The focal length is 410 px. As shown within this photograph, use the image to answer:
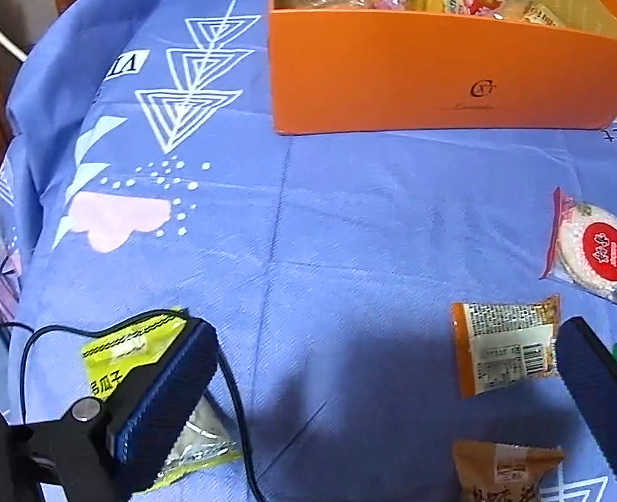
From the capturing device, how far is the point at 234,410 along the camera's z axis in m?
0.24

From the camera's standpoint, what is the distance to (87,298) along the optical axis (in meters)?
0.27

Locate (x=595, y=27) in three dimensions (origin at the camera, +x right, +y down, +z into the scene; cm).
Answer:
(29.4, -23.3, 30.8)

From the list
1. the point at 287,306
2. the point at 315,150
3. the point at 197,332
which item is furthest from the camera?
the point at 315,150

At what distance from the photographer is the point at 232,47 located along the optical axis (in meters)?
0.38

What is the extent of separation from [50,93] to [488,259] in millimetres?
440

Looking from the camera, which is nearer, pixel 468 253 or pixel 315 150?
pixel 468 253

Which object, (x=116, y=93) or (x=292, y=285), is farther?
(x=116, y=93)

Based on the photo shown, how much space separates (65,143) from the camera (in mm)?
390

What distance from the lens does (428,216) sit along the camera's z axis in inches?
11.55

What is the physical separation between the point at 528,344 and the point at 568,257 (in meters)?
0.08

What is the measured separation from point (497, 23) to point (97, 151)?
1.096 feet

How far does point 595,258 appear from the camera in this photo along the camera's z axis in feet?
0.84

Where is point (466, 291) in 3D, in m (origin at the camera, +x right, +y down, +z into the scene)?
(0.106, 0.029, 0.266)

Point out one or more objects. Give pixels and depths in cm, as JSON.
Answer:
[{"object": "open orange cardboard box", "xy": [446, 81], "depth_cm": 27.6}, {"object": "yellow-green packet", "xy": [124, 357], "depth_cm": 23.4}, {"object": "brown pastry wrapper", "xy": [500, 498], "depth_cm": 18.0}]

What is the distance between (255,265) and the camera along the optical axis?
27.8 centimetres

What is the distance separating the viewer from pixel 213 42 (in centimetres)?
38.5

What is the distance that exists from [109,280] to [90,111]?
0.20 m
